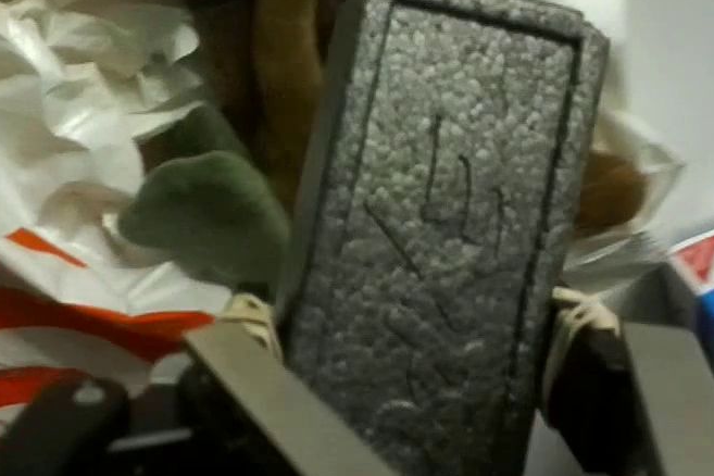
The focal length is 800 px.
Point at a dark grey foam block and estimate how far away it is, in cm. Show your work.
Location: (464, 65)
Edge pixels: (297, 207), (561, 262)
Apparent span = sqrt((561 - 297)^2 + (262 - 207)^2) = 270 px
Actual span ≈ 5.2 cm
Distance from the camera = focal length * actual span / apparent span = 800 * 5.2 / 270 = 15.4 cm
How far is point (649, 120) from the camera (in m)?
0.414
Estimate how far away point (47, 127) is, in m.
0.326
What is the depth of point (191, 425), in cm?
11.5
